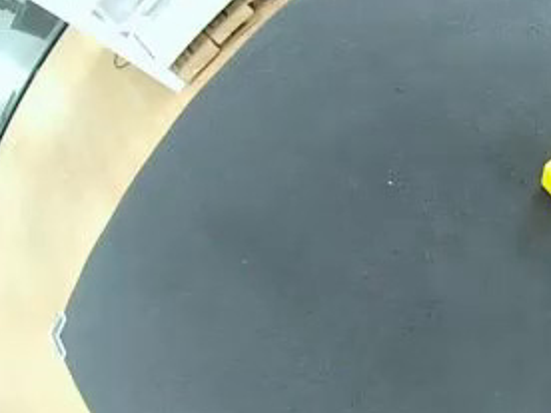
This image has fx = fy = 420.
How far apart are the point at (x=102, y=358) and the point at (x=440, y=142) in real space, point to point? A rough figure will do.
about 329 millimeters

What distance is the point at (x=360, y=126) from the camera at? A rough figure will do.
about 266 millimeters

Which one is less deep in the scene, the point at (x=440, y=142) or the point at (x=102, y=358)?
the point at (x=440, y=142)

